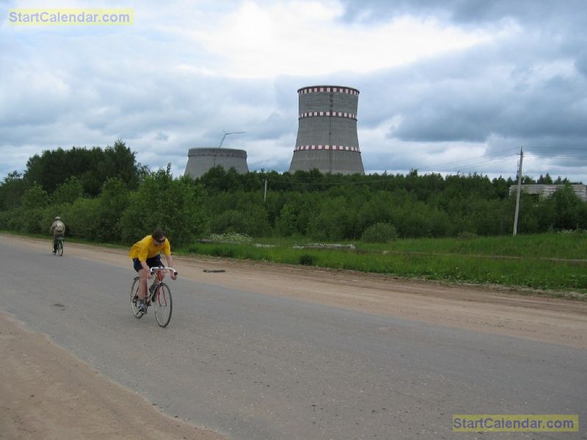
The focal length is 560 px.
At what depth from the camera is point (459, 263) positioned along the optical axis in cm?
1845

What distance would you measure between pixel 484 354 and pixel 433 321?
232cm

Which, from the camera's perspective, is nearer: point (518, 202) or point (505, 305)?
point (505, 305)

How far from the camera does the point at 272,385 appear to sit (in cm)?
573

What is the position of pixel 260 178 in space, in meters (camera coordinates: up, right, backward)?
(5.61, -4.52, -76.19)

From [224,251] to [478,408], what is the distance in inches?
918

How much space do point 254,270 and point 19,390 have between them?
14.6 metres

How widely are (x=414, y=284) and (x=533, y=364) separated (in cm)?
1014

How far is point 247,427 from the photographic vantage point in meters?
4.70

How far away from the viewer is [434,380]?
19.0 feet

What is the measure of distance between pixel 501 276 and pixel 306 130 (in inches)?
1252

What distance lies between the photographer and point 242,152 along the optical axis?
5709 centimetres

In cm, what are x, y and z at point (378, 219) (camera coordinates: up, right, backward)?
(3, 634, -4212)

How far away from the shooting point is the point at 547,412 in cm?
490

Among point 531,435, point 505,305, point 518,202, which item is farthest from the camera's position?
point 518,202

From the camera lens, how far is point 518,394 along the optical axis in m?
5.39

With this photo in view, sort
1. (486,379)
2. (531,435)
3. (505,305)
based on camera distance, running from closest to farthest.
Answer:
(531,435) → (486,379) → (505,305)

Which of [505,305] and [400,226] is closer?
[505,305]

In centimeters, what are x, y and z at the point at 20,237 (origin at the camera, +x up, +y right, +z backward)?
(-149, -2265, -4678)

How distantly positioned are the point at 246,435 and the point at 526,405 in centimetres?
254

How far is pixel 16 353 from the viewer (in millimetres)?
7227

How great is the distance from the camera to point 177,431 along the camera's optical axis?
467 cm

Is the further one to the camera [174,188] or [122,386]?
[174,188]
